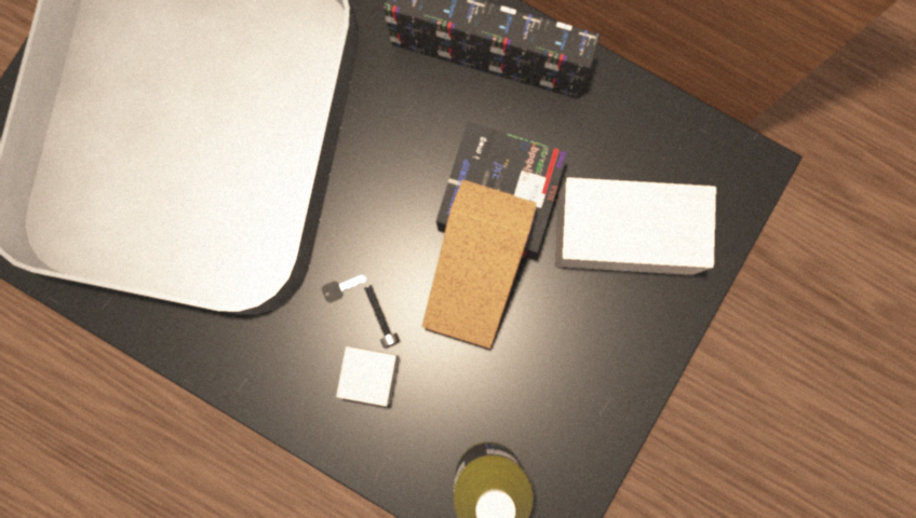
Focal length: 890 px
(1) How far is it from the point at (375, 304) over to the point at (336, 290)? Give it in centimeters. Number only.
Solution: 4.5
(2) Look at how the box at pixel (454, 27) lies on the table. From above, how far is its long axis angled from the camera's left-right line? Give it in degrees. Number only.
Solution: 17
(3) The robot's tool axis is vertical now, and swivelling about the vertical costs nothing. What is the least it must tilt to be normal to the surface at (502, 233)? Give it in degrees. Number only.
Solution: 46
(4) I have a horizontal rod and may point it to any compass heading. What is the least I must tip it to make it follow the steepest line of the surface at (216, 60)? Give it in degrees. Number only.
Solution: 0
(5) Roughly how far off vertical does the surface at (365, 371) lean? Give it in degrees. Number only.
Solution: 90
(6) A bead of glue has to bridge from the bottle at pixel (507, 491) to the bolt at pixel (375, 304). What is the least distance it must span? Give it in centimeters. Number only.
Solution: 13.0
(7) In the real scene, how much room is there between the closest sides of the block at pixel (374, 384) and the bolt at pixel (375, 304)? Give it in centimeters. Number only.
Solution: 0.5
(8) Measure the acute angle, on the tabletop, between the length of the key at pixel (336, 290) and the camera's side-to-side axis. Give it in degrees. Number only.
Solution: 23
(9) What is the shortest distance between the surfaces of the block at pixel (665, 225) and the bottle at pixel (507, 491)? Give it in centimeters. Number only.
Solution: 19.1
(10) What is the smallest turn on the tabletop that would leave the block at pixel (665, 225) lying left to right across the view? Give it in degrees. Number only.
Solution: 4
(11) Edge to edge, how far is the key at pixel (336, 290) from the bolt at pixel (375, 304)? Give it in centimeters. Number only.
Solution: 0.7
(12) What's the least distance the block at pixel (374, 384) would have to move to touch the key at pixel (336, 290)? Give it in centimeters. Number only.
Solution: 5.1
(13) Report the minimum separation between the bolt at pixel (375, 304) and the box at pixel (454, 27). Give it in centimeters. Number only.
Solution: 25.3
